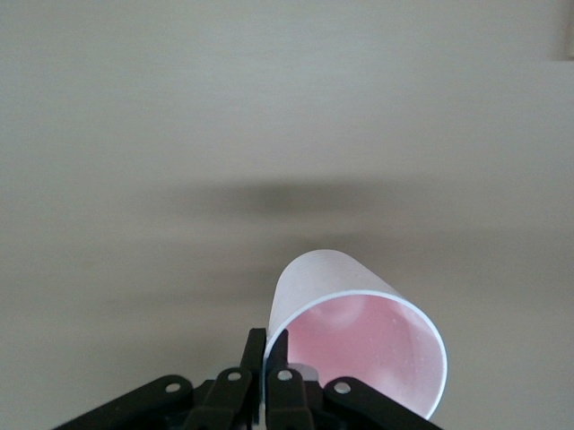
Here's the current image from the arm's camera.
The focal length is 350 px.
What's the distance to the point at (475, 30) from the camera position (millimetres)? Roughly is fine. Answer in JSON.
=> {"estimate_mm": 271}
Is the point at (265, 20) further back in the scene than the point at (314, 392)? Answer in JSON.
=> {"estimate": true}
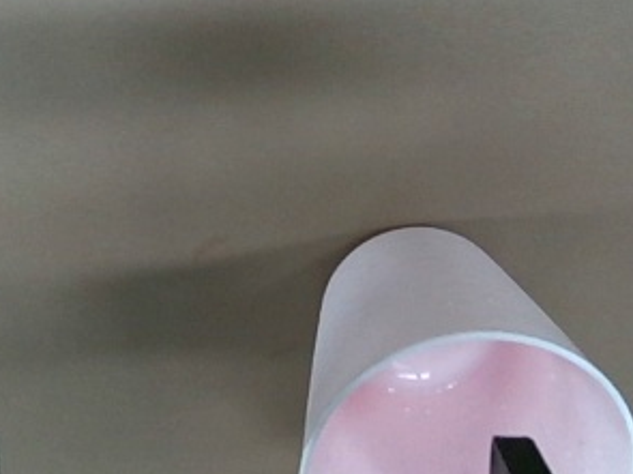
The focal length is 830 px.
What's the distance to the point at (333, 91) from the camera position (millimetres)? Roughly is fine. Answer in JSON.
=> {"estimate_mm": 235}
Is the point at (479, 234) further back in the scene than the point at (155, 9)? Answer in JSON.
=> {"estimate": true}
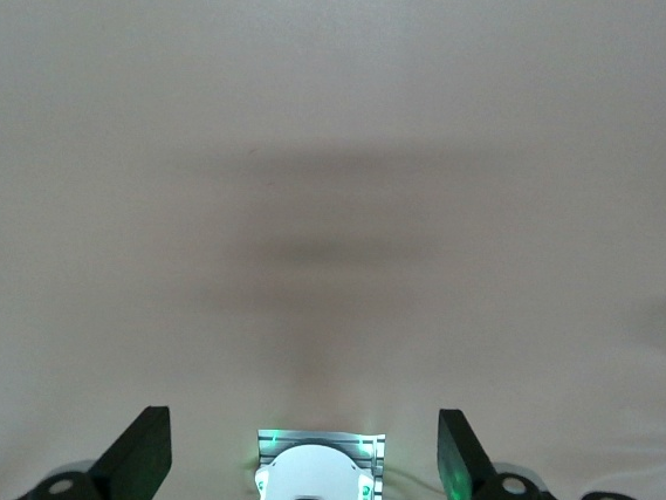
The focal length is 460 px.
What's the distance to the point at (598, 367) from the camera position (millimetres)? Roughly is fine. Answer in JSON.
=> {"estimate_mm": 621}
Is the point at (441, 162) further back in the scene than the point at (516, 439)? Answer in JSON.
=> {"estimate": false}
